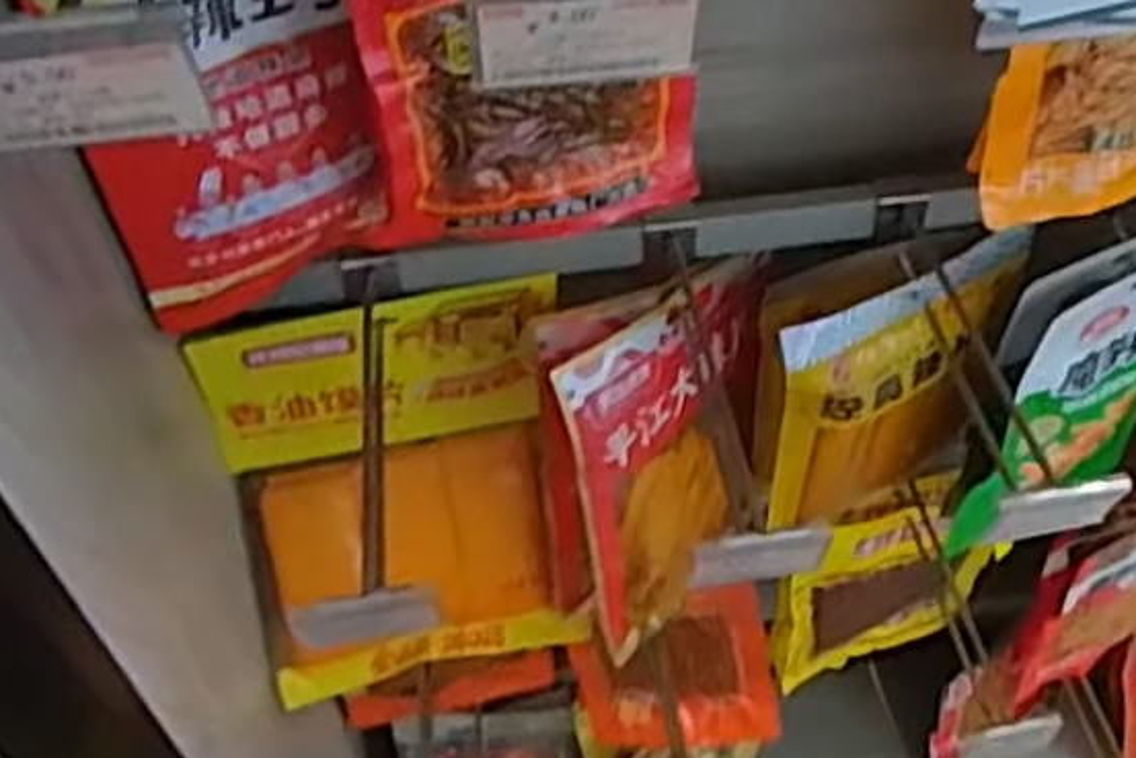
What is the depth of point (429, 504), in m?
0.76
